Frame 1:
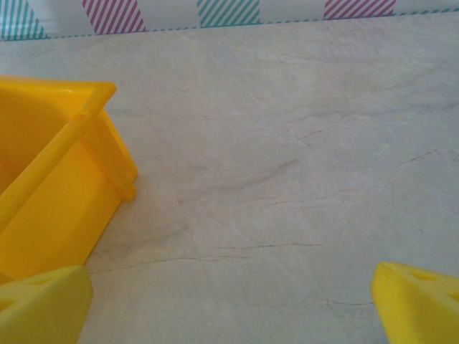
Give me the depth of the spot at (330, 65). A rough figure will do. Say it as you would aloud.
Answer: twenty-nine centimetres
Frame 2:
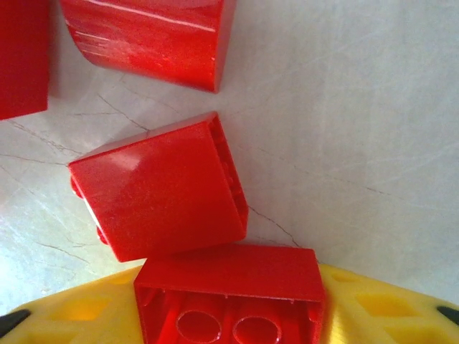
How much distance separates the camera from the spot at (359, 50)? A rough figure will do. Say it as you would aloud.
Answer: seven centimetres
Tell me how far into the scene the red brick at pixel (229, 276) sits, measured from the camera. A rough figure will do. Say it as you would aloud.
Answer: seven centimetres
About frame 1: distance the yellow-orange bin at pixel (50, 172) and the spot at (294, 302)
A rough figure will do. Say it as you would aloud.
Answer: fourteen centimetres
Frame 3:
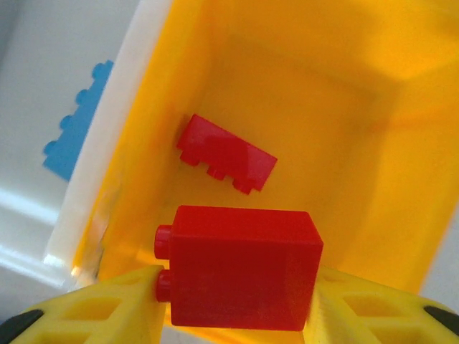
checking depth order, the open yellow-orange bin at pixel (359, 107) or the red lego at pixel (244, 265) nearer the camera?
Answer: the red lego
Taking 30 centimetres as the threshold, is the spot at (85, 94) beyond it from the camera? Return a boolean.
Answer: false
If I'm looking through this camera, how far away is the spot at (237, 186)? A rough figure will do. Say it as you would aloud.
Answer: fourteen centimetres
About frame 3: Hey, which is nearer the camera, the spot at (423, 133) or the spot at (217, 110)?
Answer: the spot at (423, 133)
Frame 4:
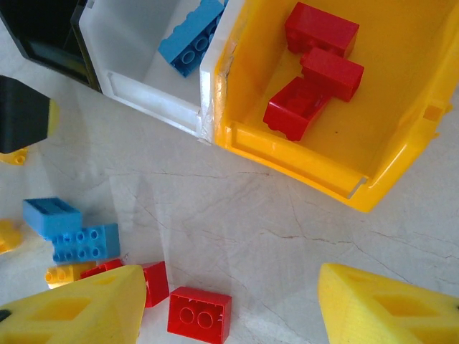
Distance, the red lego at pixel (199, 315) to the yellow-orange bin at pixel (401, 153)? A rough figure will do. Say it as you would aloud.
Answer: eighteen centimetres
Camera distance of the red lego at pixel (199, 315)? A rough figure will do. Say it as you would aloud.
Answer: twenty-two centimetres
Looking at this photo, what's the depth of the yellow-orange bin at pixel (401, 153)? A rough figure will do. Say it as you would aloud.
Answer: fourteen centimetres
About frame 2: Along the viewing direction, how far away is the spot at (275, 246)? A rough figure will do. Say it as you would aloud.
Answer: nine centimetres
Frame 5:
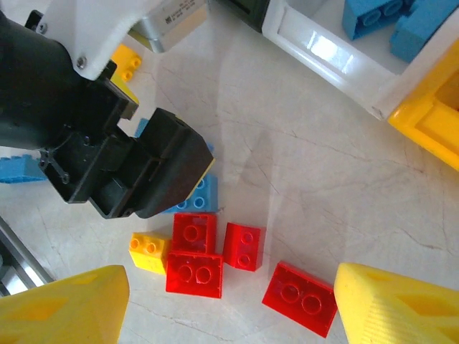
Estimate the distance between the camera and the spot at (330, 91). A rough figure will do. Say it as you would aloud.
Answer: twenty-four centimetres
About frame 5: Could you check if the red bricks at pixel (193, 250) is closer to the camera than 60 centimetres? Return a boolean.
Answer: true
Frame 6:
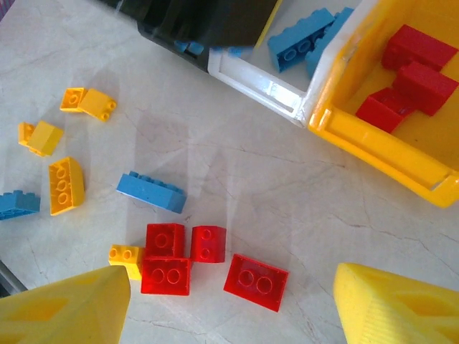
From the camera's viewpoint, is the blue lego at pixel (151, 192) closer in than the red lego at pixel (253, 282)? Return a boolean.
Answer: false
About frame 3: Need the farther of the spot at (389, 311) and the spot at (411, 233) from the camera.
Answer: the spot at (411, 233)
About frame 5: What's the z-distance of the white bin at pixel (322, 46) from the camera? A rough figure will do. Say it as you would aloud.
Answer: twenty centimetres
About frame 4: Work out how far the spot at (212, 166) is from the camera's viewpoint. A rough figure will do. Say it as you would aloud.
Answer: twenty-five centimetres
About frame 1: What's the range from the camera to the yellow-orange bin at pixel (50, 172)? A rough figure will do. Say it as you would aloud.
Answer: fourteen centimetres
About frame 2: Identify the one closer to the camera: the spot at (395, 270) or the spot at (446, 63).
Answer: the spot at (446, 63)
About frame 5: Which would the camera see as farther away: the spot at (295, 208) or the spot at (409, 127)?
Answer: the spot at (295, 208)
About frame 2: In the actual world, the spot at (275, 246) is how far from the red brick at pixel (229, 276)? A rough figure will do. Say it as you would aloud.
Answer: two centimetres
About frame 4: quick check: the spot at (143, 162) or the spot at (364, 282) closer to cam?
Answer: the spot at (364, 282)
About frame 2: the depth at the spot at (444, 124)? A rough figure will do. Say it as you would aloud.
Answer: seven centimetres
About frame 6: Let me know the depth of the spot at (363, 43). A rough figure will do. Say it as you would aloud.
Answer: twenty centimetres
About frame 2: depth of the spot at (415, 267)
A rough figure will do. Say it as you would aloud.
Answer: nine centimetres
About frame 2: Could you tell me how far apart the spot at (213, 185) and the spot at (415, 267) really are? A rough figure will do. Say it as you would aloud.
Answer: seven centimetres
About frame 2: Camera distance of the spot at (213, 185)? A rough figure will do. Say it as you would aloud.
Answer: seven centimetres
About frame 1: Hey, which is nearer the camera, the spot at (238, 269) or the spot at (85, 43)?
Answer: the spot at (238, 269)
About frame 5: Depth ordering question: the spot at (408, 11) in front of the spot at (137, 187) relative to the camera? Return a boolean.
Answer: false
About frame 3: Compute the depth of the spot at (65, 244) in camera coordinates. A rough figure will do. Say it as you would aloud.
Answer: ten centimetres
